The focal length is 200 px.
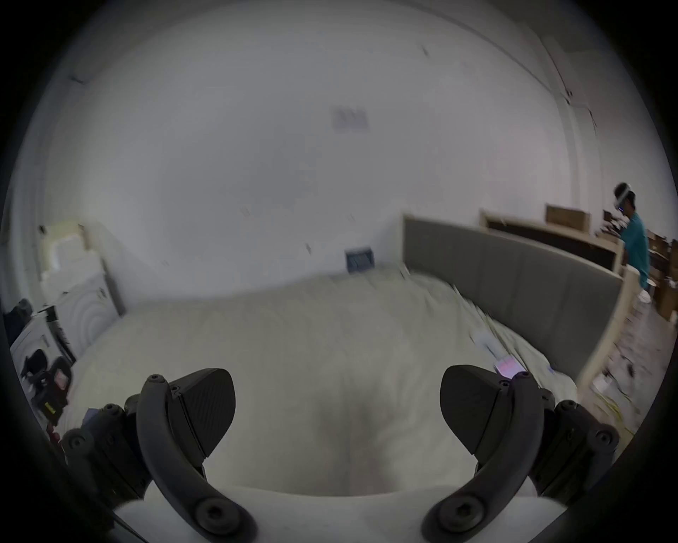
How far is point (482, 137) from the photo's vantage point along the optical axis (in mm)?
1154

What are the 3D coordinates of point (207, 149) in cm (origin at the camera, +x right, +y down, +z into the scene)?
(-77.6, -72.1, 86.4)

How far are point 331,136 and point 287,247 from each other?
71.4 cm

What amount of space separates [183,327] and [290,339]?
0.569 meters

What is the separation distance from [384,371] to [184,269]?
4.211 ft

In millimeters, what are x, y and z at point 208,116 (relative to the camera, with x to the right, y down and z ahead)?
(-787, -936, 793)

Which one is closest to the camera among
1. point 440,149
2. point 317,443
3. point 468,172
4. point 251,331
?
point 317,443

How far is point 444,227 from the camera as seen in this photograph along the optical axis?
2.589ft

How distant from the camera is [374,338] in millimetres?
598

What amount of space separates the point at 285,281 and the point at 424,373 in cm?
97.4

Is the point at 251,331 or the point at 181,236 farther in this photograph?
the point at 181,236

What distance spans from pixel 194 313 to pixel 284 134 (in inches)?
43.07

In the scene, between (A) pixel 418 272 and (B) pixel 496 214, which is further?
(B) pixel 496 214

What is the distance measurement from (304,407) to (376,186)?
117.1 cm

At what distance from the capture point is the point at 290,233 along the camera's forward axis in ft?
3.730

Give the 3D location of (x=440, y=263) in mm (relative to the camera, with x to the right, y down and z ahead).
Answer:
(459, -40, 836)

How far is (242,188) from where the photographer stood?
3.266 ft

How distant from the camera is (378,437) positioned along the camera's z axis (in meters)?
0.312

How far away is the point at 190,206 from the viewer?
0.946m

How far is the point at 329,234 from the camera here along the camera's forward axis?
1.189 metres

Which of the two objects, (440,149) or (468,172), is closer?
(440,149)

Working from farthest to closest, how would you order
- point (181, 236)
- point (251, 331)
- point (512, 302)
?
point (181, 236)
point (251, 331)
point (512, 302)

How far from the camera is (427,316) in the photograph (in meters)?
0.645
